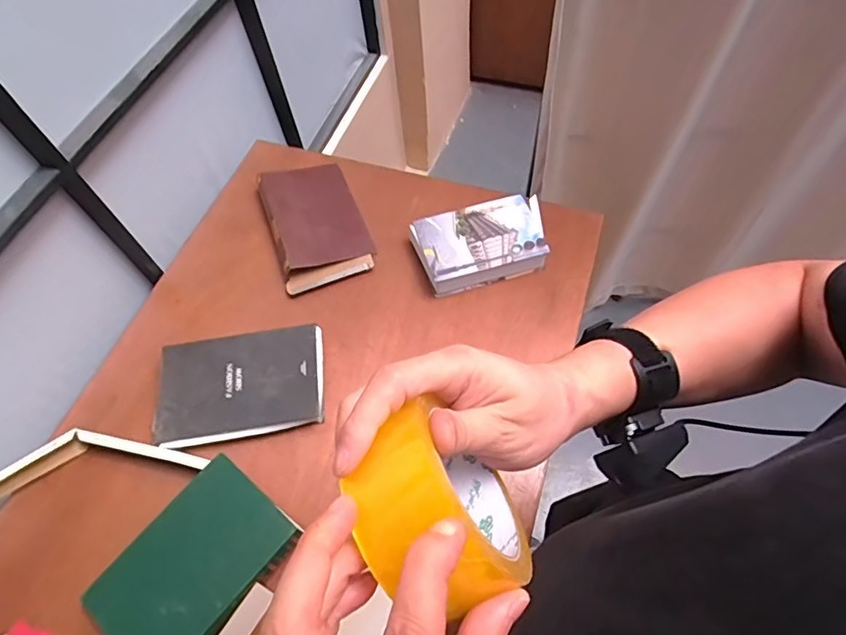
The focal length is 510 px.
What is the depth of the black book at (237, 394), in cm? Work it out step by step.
Edges: (156, 401), (323, 375)
True size ≈ 29.4 cm
Size in the image = √((323 − 156)² + (401 − 375)²) = 169 px
Depth = focal length × true size ÷ size in the image = 510 × 29.4 ÷ 169 = 88.7 cm
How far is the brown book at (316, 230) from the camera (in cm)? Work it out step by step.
Edges: (301, 168), (334, 282)
True size ≈ 24.8 cm
Size in the image = √((334 − 301)² + (282 − 168)²) = 119 px
Depth = focal length × true size ÷ size in the image = 510 × 24.8 ÷ 119 = 106.3 cm
